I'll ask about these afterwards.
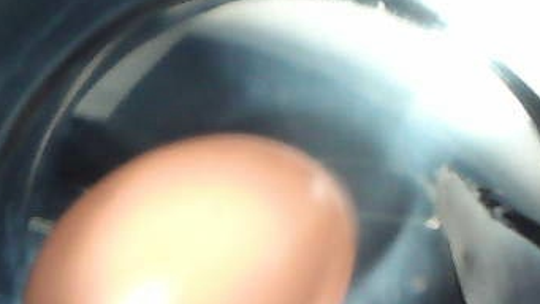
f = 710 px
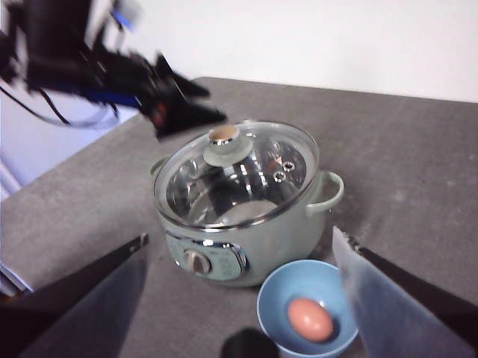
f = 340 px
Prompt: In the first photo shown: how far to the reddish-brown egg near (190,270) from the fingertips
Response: 3.1cm

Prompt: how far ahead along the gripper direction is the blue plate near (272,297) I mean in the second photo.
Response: 22.1cm

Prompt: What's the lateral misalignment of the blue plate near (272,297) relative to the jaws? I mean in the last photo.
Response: 3.5cm to the right

